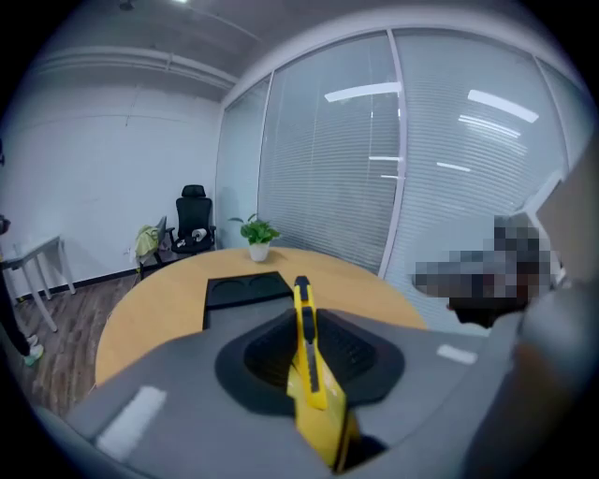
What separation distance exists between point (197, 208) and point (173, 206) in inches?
14.13

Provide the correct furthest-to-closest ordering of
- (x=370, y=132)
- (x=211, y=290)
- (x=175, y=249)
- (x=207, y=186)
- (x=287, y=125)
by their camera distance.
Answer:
(x=207, y=186) > (x=175, y=249) > (x=287, y=125) > (x=370, y=132) > (x=211, y=290)

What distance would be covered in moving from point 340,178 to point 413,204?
417 millimetres

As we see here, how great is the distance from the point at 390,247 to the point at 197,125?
9.005ft

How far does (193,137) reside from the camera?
147.7 centimetres

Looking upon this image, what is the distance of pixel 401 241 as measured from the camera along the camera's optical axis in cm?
63.3

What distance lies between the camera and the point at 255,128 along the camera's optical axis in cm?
113.2

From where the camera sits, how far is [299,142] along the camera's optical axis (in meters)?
0.89

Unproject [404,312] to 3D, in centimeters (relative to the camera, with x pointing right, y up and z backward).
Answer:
(33.1, -24.1, -36.8)

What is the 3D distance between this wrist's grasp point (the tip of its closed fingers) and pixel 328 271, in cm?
54.6

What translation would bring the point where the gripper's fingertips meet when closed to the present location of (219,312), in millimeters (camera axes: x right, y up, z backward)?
(-179, -100, -136)

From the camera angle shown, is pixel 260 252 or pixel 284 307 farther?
pixel 260 252

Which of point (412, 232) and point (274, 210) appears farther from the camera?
point (274, 210)

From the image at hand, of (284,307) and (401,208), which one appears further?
(401,208)

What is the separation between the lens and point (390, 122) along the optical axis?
0.54m

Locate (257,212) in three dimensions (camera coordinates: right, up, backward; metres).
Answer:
(-0.411, 0.239, -1.252)

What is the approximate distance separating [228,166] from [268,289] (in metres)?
1.75

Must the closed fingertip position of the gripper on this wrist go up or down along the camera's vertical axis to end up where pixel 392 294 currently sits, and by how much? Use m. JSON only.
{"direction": "down", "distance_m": 0.163}

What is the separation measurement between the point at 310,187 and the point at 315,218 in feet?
0.69

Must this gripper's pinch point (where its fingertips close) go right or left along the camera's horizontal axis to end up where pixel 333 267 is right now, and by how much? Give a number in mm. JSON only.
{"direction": "right", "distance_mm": 148}

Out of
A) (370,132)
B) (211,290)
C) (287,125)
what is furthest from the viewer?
(287,125)

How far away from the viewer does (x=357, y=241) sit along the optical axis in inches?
30.36

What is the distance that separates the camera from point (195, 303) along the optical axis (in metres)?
0.32

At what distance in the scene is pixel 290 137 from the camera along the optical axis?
0.92 m

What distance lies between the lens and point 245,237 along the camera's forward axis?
62.5 cm

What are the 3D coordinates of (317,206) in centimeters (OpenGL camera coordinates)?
(9.7, 20.9, -88.9)

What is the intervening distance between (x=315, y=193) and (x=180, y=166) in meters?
2.02
